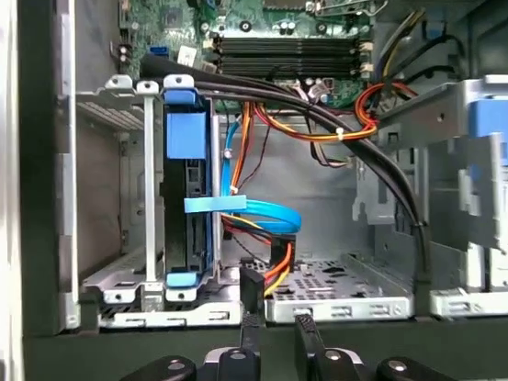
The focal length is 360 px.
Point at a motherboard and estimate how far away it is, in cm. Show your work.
Position in the image: (255, 21)
Opposite edges: (121, 34), (370, 34)
Size in pixels = 370 - 121 = 249 px
Physical size ≈ 24.2 cm
Distance = focal length · physical size / size in pixels = 360 · 24.2 / 249 = 35.0 cm
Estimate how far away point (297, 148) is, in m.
0.38
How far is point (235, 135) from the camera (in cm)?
35.3
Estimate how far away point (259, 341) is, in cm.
12.9
